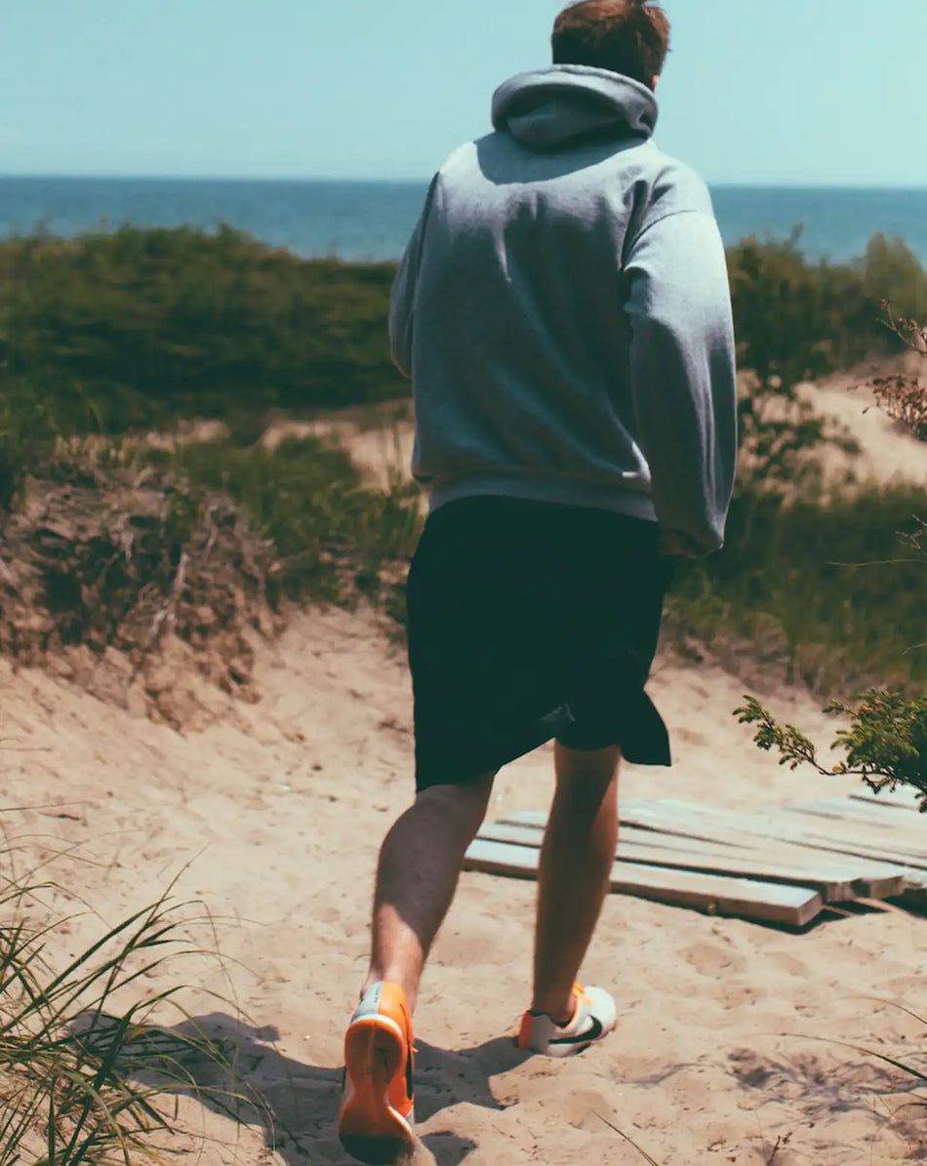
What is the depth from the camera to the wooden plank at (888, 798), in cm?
522.3
